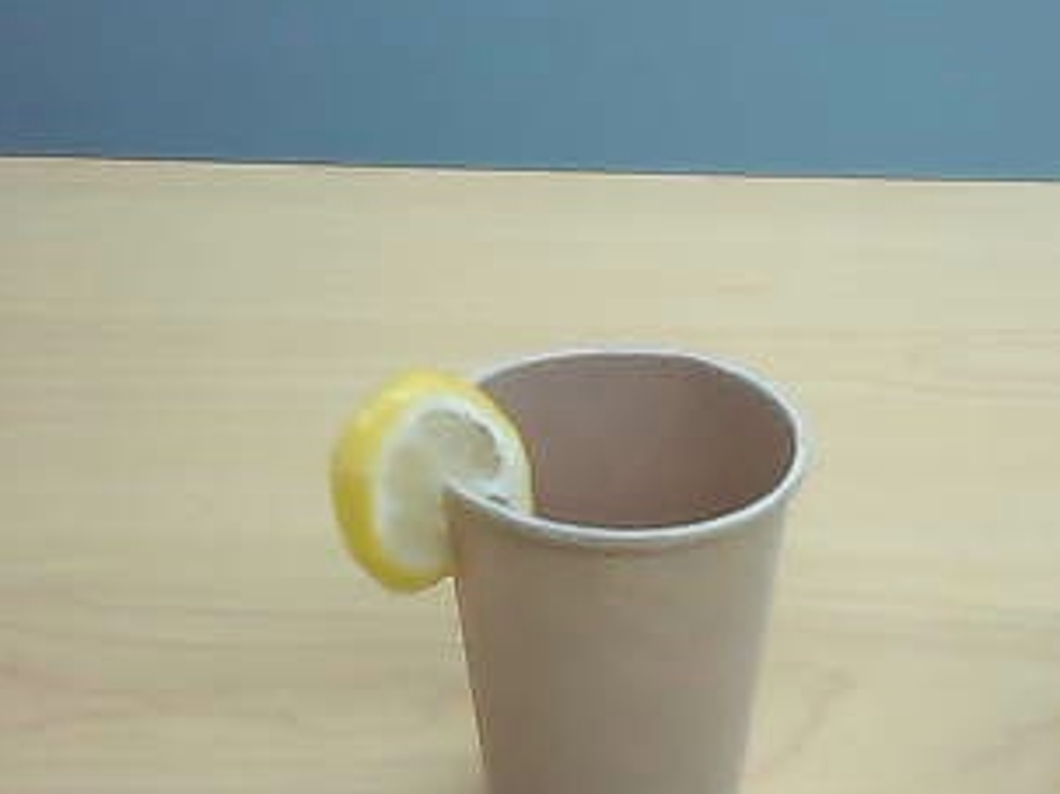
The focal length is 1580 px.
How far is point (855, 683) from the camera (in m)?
0.388
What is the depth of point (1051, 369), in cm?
55.2
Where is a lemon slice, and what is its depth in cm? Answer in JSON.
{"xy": [432, 431], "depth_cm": 28.6}
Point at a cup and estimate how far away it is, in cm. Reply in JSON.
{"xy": [617, 599], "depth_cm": 27.9}
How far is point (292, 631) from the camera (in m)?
0.401
